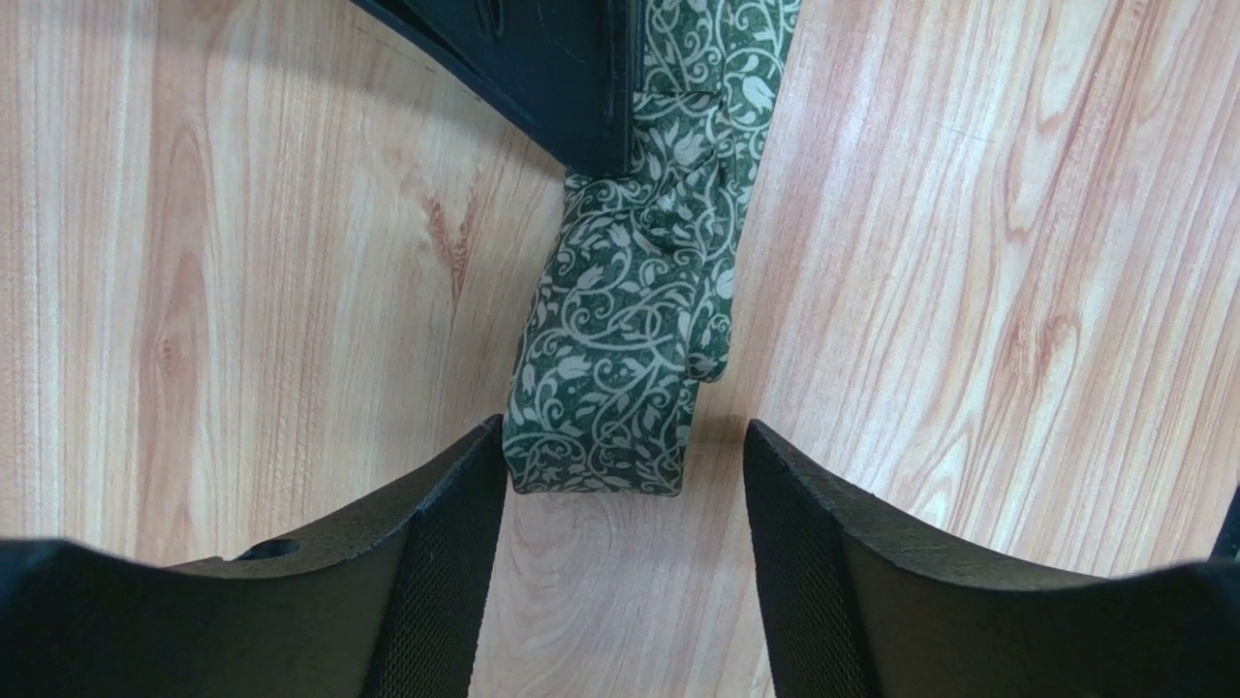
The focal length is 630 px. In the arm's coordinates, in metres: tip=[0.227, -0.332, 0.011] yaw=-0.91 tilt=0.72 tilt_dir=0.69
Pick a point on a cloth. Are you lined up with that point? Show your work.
Cloth: at (626, 335)
Spot straight below the gripper: (625, 435)
Offset right in the image: about 0.000 m
Offset up in the image: about 0.026 m
Image right, in the arm's axes = (cos(yaw), sin(yaw)) = (cos(-0.91), sin(-0.91)) = (0.614, -0.790)
Image up, in the arm's axes = (-sin(yaw), cos(yaw)) = (0.790, 0.614)
Move = offset right * image right + offset up * image up = 0.000 * (0.614, -0.790) + 0.026 * (0.790, 0.614) = (0.021, 0.016) m
Goal = tip + move = (0.227, -0.332) + (0.021, 0.016) = (0.248, -0.316) m
Length of the move = sqrt(0.021^2 + 0.016^2) = 0.026 m
Lined up (within 0.02 m)? 0.026 >= 0.02, so no
